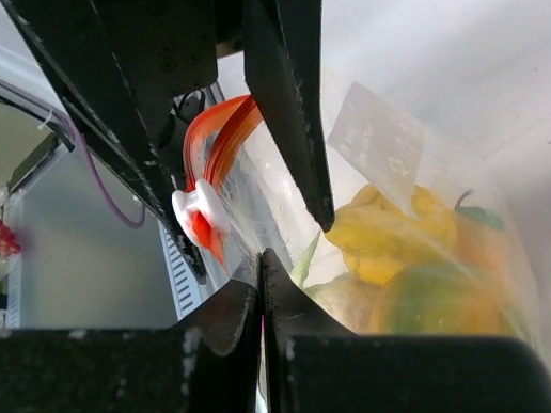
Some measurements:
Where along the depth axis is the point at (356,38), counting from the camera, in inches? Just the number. 18.2
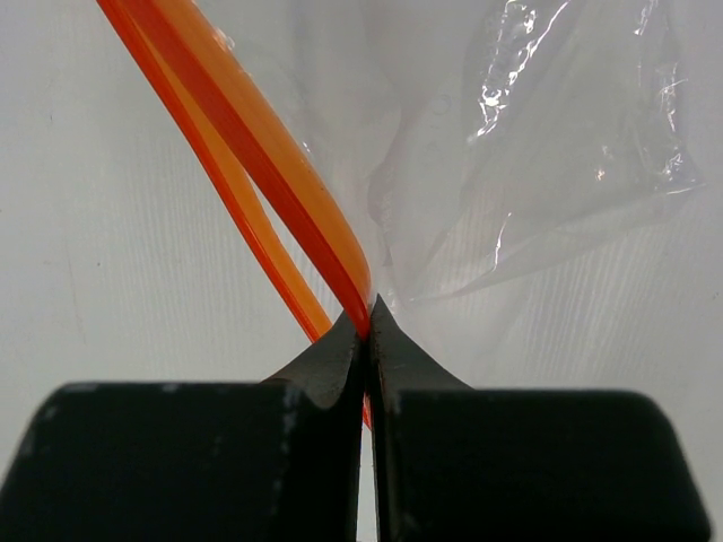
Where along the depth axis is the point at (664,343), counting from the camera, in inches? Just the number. 12.7
